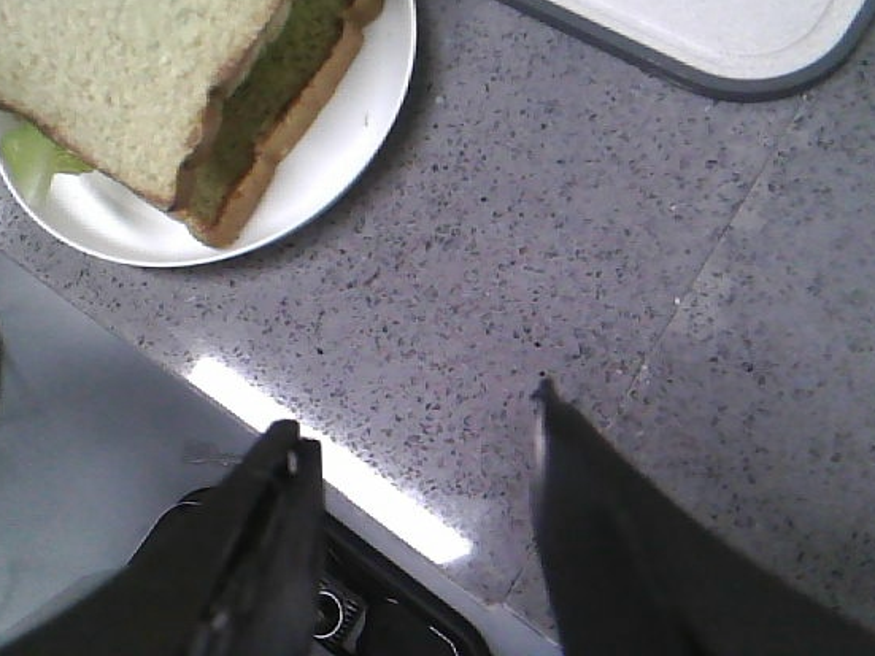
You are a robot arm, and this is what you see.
Q: Robot self-check: advance 140 mm in gripper direction; still short of the bread at (297, 72)? Write 1 for yes and 0 for no.
A: 1
Q: Need the vertical delta between the gripper's pointing axis and the bread at (297, 72) in gripper coordinates. No need to be exact.
A: 31 mm up
Q: Determine the left-right offset of the bread at (297, 72) from the fingertips. No need to be exact.
A: 48 mm left
